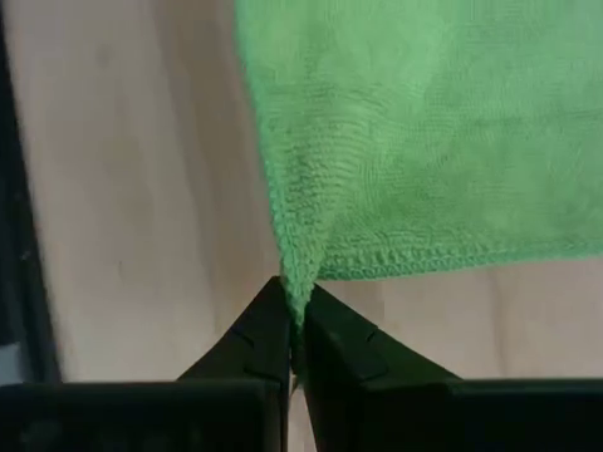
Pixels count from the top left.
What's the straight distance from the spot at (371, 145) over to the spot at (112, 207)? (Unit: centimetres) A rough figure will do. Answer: As the crow flies, the spot at (371, 145) to the spot at (112, 207) is 11 centimetres.
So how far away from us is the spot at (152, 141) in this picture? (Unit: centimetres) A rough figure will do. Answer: The camera's distance to the spot at (152, 141) comes out to 17 centimetres.
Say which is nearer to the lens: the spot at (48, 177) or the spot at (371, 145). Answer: Comparing the spot at (48, 177) with the spot at (371, 145), the nearer to the camera is the spot at (371, 145).
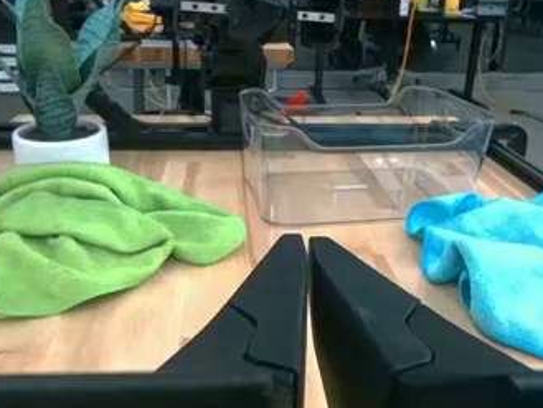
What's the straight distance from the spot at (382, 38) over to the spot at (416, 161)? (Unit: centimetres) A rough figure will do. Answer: As the crow flies, the spot at (382, 38) to the spot at (416, 161) is 281 centimetres.
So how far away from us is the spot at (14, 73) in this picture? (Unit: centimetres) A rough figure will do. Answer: The camera's distance to the spot at (14, 73) comes out to 53 centimetres.
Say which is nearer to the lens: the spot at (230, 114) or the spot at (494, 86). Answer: Comparing the spot at (230, 114) with the spot at (494, 86), the nearer to the camera is the spot at (230, 114).
